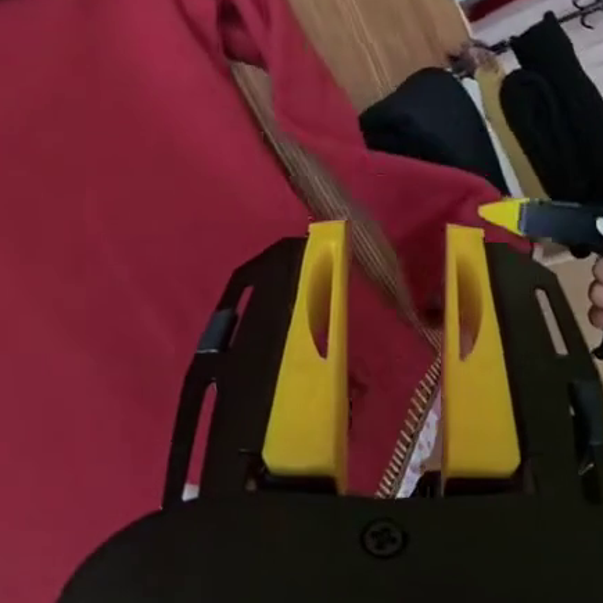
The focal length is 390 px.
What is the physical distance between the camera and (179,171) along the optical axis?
219 mm

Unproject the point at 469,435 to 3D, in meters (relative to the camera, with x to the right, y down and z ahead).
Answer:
(0.030, 0.026, 0.066)

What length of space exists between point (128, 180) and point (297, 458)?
0.182 m

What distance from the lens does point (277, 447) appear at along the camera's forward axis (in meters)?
0.073

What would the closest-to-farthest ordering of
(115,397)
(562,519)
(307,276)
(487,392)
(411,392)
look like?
(562,519), (487,392), (307,276), (115,397), (411,392)

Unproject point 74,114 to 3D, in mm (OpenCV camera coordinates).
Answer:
(-127, -91, 179)

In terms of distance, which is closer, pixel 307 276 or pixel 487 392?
pixel 487 392

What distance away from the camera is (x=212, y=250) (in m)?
0.228

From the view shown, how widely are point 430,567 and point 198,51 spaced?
0.290 m

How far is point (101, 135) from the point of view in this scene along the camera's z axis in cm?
18.9

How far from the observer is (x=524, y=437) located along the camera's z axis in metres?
0.063

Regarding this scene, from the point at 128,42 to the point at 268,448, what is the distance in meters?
0.245

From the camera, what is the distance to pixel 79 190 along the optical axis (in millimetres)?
180

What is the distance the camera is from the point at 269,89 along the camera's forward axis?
27.8 cm

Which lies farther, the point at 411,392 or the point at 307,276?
the point at 411,392

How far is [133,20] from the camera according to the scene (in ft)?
0.663

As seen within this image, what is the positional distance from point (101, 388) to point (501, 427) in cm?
17.2

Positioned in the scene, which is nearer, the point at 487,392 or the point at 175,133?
the point at 487,392

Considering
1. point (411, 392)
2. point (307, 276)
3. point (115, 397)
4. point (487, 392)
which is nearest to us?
point (487, 392)

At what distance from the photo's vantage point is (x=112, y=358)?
0.600ft

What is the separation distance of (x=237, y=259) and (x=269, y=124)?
112mm

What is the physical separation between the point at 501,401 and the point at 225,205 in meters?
0.204

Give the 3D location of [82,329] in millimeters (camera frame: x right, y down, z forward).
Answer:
(-104, 16, 175)
